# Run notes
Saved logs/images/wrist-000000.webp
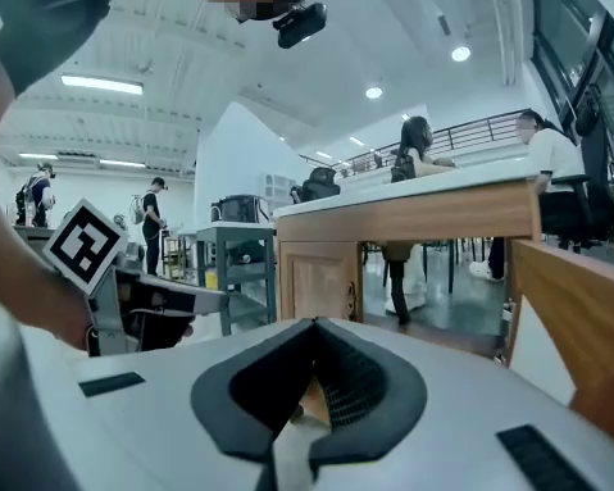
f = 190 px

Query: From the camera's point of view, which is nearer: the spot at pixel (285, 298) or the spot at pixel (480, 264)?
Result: That would be the spot at pixel (285, 298).
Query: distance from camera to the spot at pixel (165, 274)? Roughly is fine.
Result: Roughly 3.2 metres from the viewpoint.
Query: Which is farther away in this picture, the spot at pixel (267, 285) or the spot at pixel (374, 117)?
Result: The farther one is the spot at pixel (374, 117).
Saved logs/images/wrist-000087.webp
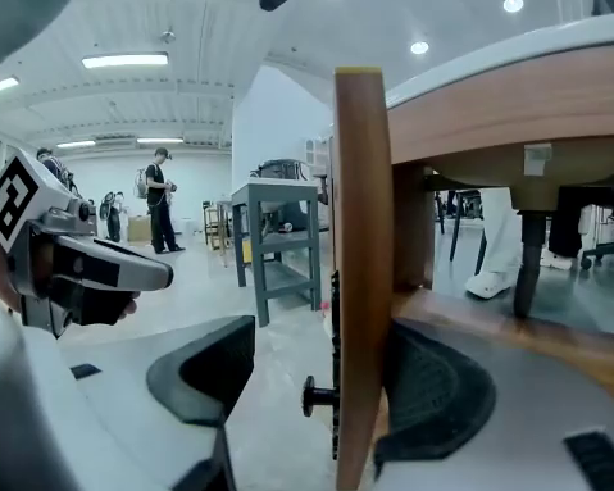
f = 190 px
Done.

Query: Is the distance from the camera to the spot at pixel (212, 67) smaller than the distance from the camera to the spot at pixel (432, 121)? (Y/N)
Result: N
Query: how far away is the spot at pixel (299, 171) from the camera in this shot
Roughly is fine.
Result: 2.6 metres from the camera.
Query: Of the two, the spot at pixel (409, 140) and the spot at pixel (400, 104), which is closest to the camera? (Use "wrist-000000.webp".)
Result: Going with the spot at pixel (409, 140).
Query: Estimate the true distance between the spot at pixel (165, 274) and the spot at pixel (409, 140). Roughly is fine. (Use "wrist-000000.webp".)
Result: Close to 4.0 metres.
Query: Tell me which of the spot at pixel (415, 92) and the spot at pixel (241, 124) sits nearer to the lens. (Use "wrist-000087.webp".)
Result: It's the spot at pixel (415, 92).
